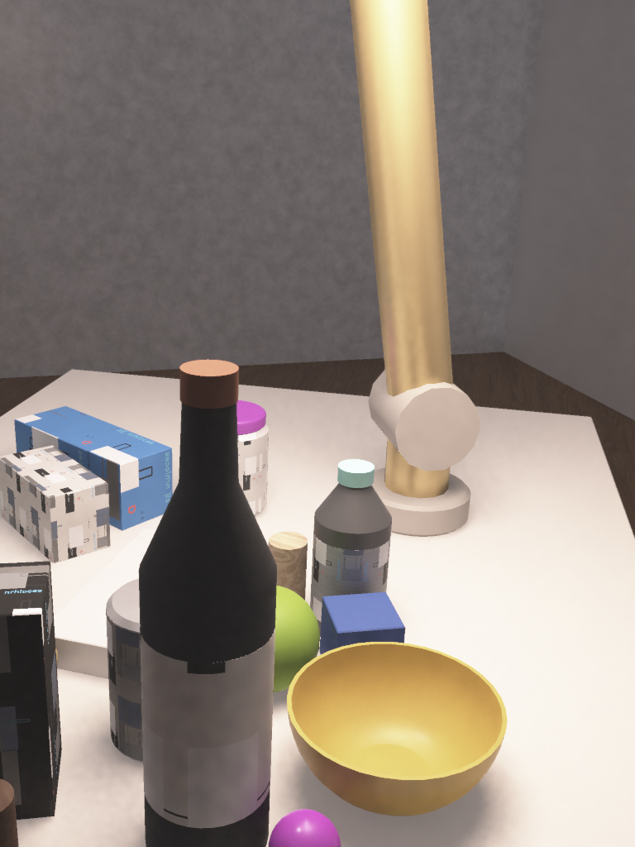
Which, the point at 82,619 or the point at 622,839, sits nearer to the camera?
the point at 622,839

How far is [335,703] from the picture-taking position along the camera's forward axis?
0.659 meters

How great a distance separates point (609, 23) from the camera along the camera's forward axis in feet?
12.665

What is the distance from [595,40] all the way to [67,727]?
4.025 m

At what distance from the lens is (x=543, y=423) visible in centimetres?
133.1

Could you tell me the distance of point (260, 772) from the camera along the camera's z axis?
532 millimetres

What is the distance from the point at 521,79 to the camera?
4383 millimetres

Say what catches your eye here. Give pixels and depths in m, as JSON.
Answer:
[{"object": "bottle", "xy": [350, 538], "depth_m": 0.742}]

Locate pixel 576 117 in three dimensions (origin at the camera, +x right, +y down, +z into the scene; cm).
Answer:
(115.9, -137.0, 412.1)

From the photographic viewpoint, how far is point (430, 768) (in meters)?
0.631

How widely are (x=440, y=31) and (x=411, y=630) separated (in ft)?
12.901

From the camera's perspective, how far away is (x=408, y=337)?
0.919 meters

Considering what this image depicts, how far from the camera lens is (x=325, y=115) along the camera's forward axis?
4135 millimetres

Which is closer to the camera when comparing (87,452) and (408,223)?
(408,223)

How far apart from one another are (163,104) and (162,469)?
327.3 centimetres

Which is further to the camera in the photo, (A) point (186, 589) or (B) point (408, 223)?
(B) point (408, 223)

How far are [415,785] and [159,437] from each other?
74.8cm

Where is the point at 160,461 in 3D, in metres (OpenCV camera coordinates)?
(-0.165, 0.040, 0.971)
